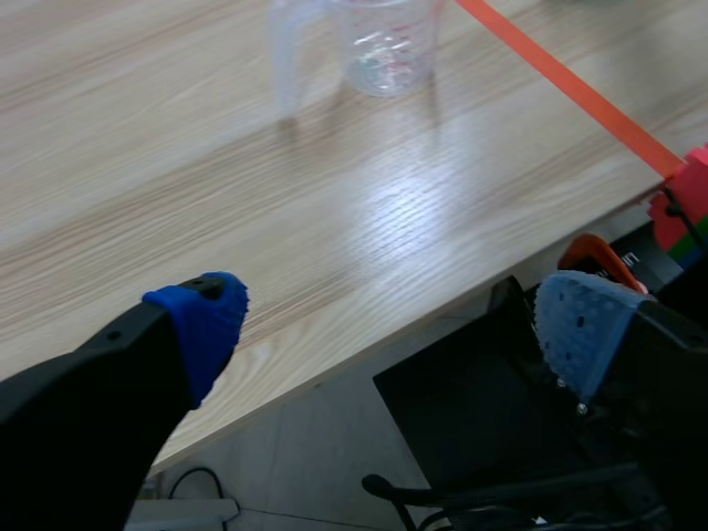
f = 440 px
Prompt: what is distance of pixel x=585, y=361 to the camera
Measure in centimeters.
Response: Roughly 10 centimeters.

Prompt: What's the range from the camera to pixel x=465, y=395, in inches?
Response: Roughly 18 inches.

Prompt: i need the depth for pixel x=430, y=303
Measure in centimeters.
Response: Roughly 27 centimeters.

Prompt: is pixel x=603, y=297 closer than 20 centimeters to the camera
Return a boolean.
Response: True

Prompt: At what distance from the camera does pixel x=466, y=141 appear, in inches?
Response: Roughly 13 inches.

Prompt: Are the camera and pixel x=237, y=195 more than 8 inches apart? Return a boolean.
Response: True

